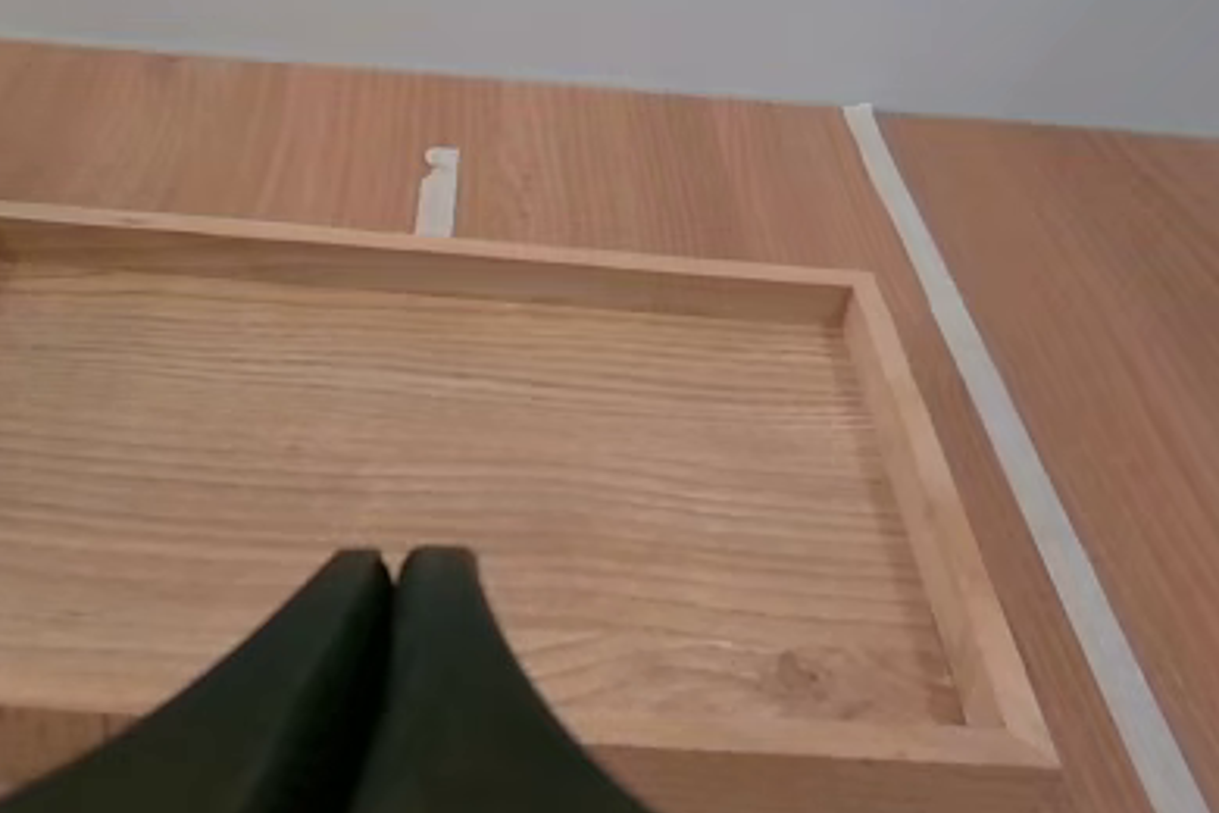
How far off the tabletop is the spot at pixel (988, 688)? approximately 0.7 inches
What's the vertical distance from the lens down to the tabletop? approximately 8.6 inches
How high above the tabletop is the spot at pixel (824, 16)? approximately 1.5 inches
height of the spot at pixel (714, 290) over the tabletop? approximately 0.7 inches
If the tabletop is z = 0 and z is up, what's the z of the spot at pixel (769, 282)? approximately 0.8 inches
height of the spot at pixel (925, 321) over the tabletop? approximately 0.0 inches
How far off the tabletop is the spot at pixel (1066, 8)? approximately 1.9 inches
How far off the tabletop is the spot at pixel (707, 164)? approximately 0.0 inches
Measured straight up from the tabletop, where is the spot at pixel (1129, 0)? approximately 2.2 inches
